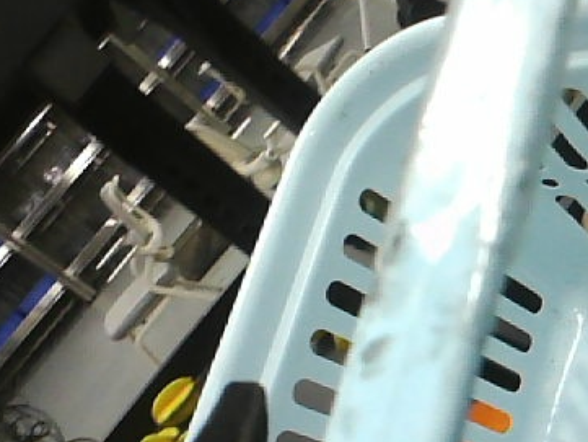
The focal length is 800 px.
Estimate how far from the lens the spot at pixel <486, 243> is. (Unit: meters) 0.081 m
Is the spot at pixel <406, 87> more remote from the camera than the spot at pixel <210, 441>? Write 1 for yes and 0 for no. 1
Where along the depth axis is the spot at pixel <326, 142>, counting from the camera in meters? 0.257 m
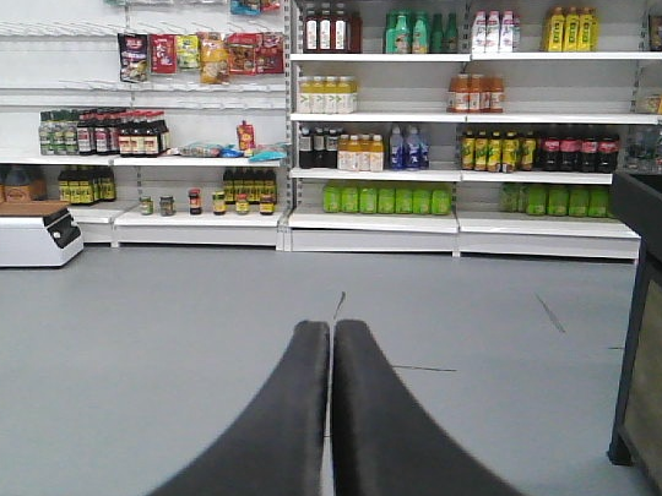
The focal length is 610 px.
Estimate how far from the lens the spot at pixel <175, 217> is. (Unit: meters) 3.200 m
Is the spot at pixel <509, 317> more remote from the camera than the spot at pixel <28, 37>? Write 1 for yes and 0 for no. 0
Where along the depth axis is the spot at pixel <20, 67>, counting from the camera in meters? 3.349 m
